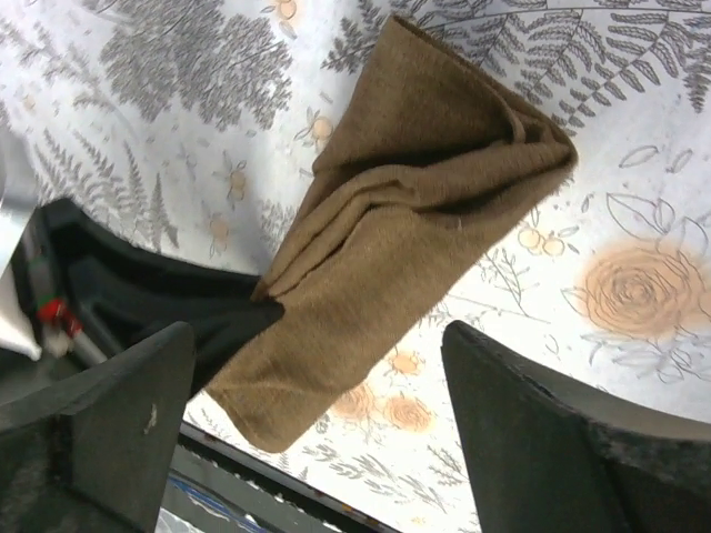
| further back: the point at (303, 158) or the point at (54, 461) | The point at (303, 158). |
| nearer to lens (the point at (107, 198) / the point at (449, 337)) | The point at (449, 337). |
| the point at (631, 42) behind the point at (494, 501) (depth) | 6 cm. |
| measured depth of the point at (456, 205) | 19 cm. |
| distance from the point at (303, 158) to the point at (107, 198) | 16 cm. |
| measured distance the point at (494, 501) to the point at (54, 461) | 9 cm. |
